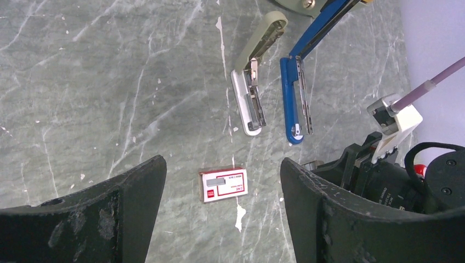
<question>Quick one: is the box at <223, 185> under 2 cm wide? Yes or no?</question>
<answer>no</answer>
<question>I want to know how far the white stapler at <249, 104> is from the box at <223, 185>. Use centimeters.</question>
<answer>12.4</answer>
